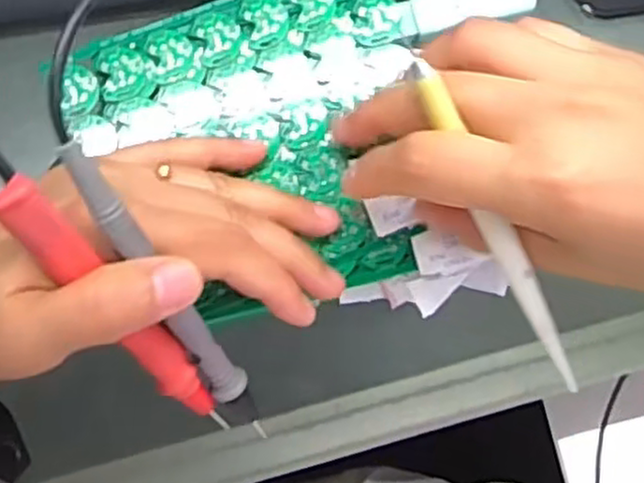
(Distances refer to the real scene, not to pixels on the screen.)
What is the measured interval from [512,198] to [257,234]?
0.09 m

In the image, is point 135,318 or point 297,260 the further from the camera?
point 297,260

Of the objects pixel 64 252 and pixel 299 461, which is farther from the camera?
pixel 299 461

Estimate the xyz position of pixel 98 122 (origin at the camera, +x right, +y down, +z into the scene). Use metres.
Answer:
(-0.090, -0.048, 0.287)

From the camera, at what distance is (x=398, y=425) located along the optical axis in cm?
38.2

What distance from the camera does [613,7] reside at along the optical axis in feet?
1.39

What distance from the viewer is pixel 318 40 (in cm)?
29.3

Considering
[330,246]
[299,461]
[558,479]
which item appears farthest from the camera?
[558,479]

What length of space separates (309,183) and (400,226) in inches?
1.57

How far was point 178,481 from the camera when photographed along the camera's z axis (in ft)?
1.19

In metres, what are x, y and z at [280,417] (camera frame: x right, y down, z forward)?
(-0.022, 0.091, 0.373)

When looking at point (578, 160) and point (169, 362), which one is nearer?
point (578, 160)

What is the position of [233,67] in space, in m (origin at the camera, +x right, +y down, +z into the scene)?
(-0.036, -0.071, 0.292)

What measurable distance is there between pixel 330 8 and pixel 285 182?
2.93 inches

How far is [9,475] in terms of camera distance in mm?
276

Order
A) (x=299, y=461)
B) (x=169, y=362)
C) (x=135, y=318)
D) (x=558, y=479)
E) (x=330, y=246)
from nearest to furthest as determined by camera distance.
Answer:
(x=135, y=318) → (x=169, y=362) → (x=330, y=246) → (x=299, y=461) → (x=558, y=479)

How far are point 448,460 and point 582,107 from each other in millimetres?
566

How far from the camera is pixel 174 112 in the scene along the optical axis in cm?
29.1

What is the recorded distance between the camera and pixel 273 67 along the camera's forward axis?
0.960 ft

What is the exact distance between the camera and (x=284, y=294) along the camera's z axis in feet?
0.81

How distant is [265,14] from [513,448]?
20.69 inches

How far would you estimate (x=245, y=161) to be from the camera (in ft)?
0.92

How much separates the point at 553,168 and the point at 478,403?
207mm
